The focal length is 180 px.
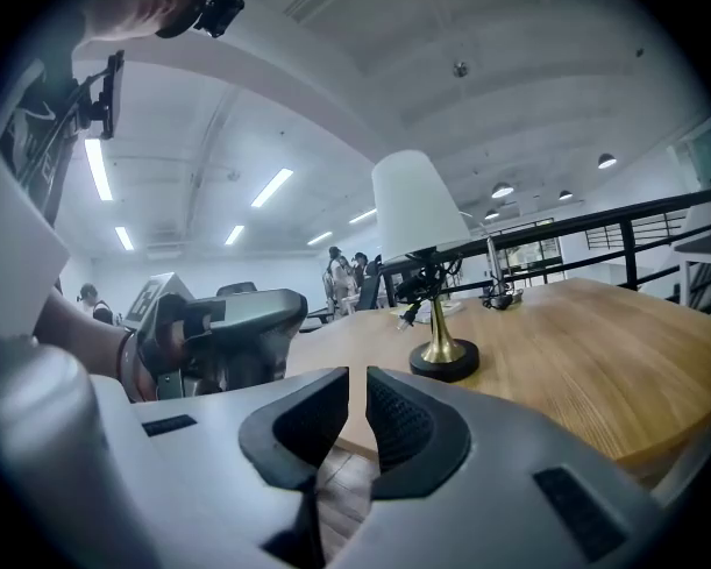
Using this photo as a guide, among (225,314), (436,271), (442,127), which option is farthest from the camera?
(442,127)

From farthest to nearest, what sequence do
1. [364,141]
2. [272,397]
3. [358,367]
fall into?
[364,141]
[358,367]
[272,397]

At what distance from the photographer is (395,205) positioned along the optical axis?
0.826 feet

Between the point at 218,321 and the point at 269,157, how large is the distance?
3.850 m

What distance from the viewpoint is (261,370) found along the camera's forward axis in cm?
13.7

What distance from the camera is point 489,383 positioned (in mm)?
206

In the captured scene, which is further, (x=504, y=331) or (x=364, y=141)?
(x=364, y=141)

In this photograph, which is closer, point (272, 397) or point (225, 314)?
point (272, 397)

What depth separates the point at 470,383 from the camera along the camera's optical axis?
0.734 ft

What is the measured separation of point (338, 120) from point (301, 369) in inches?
64.31

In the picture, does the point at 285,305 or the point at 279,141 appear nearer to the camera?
the point at 285,305

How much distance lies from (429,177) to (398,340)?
416mm

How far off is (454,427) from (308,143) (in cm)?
381.7

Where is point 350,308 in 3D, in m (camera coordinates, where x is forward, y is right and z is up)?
(2.420, -0.065, -0.340)

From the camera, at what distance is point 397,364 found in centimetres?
35.3

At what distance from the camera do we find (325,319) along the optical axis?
1.584m

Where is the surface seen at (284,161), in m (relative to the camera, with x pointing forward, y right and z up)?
(2.894, -1.398, 2.416)

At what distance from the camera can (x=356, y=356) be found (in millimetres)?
448

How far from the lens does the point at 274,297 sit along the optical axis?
0.136 metres

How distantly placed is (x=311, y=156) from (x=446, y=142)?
2.763 metres

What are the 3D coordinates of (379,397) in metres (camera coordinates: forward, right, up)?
(0.087, 0.013, -0.062)

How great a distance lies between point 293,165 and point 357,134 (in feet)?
8.154

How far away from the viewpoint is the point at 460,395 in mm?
63
